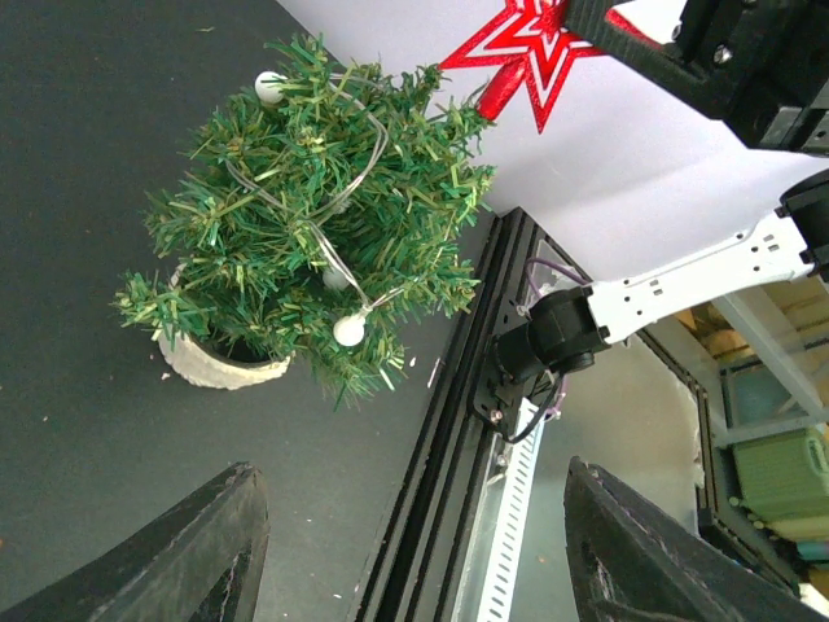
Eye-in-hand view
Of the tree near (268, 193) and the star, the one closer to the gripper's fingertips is the tree.
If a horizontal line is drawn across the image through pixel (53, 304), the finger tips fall below it.
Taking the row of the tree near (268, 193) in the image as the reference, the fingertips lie below it.
